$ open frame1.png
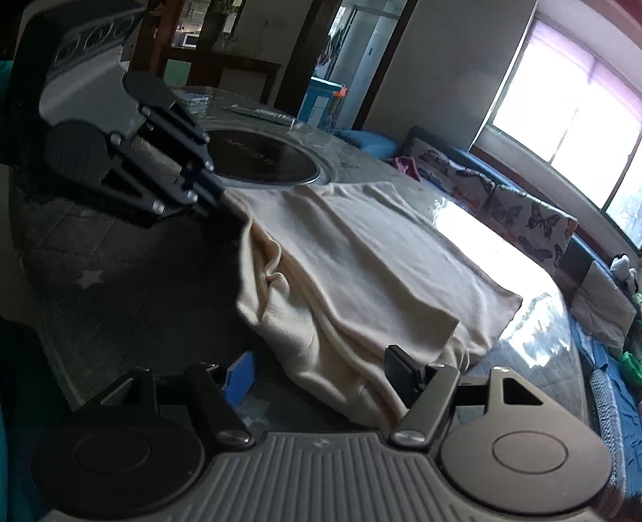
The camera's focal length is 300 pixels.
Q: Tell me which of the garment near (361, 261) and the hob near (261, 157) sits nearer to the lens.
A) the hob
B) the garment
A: B
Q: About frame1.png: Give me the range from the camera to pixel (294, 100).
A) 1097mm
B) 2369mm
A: B
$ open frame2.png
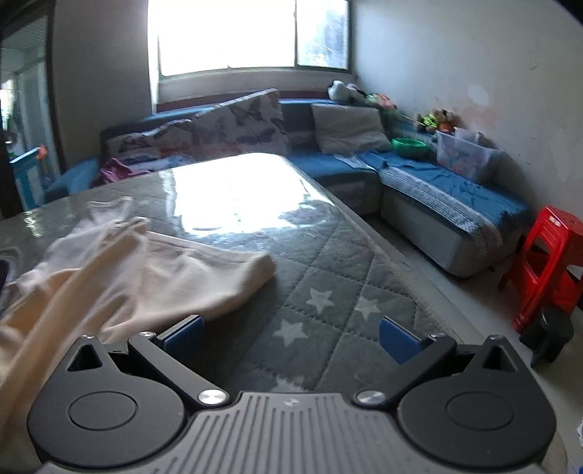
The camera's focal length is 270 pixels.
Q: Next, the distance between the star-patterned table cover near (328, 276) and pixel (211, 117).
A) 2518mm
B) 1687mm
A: B
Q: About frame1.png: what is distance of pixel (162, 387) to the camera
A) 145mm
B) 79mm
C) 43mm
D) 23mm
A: B
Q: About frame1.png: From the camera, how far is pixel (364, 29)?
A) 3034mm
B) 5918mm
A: A
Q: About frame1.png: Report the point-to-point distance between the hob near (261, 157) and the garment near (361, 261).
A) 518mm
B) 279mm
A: B
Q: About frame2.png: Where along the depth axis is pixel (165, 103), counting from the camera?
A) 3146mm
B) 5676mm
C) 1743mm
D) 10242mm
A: C
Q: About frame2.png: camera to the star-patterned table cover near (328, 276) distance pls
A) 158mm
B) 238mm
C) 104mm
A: B
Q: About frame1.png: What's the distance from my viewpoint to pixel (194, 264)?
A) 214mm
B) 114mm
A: A
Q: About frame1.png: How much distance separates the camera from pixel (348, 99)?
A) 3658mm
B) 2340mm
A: A
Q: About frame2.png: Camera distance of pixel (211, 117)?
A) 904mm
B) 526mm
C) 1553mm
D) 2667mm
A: C
